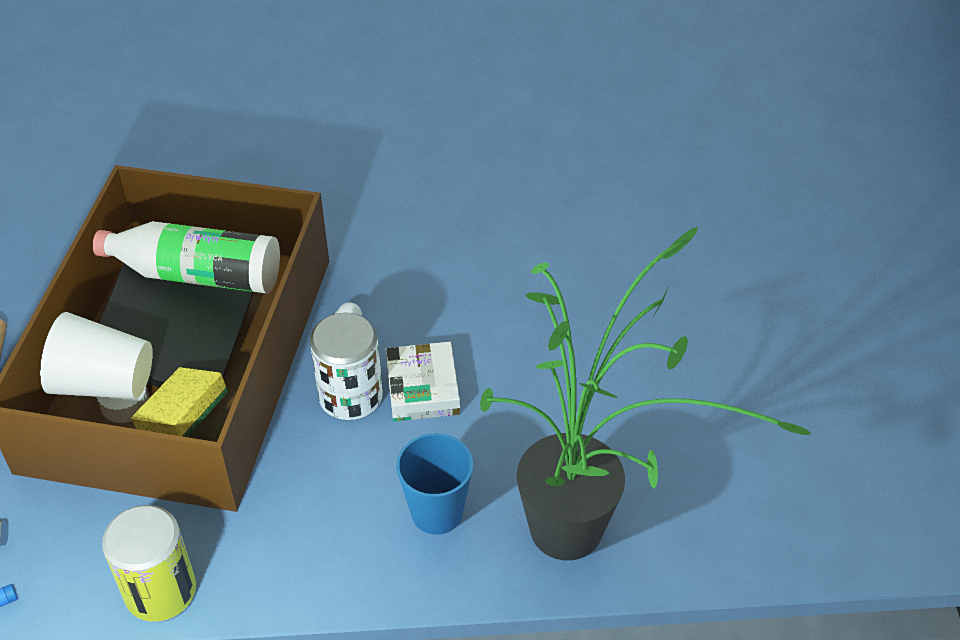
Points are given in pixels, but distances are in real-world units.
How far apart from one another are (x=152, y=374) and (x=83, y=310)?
0.146 meters

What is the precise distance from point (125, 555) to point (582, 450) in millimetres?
454

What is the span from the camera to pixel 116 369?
1.414m

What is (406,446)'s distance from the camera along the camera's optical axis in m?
1.383

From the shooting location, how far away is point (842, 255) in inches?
66.44

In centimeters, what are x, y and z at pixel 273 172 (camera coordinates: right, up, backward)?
(-27.8, 19.9, -179.0)

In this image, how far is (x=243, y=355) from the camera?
62.11 inches

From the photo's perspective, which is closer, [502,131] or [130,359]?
[130,359]

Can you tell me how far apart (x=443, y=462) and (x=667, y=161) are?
60.8 centimetres

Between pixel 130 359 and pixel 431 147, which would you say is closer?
pixel 130 359

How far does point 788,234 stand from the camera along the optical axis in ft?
5.617

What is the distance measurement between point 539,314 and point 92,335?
0.528 meters

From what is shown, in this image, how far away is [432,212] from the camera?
5.708ft

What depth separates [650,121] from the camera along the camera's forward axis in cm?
185.8

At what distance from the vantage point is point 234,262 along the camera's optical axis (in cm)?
149.2

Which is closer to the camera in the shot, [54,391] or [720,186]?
[54,391]

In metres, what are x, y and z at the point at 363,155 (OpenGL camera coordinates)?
(-0.159, 0.224, -1.812)
